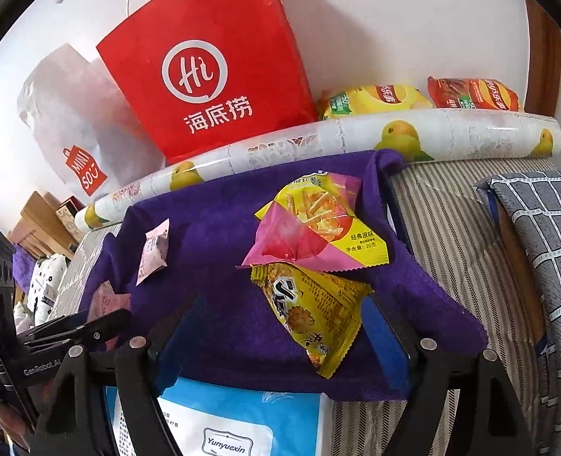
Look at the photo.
[request] please estimate depth for the purple towel at (209, 215)
Measure in metres.
[reply] Estimated at 0.273 m.
[request] In this photo, does point (238, 93) lie less than 0.2 m from the point the shot was taken from? Write 1 for yes and 0 for no.
[reply] 0
[request] Estimate the distance from the camera to point (173, 62). Measure in metres.
[reply] Depth: 0.203 m.
[request] Would the yellow snack bag at (313, 312) be more than 0.2 m from the camera in this shot? Write 1 for yes and 0 for no.
[reply] 0
[request] What depth does the camera see point (292, 354) at? Measure in metres.
[reply] I'd estimate 0.149 m.
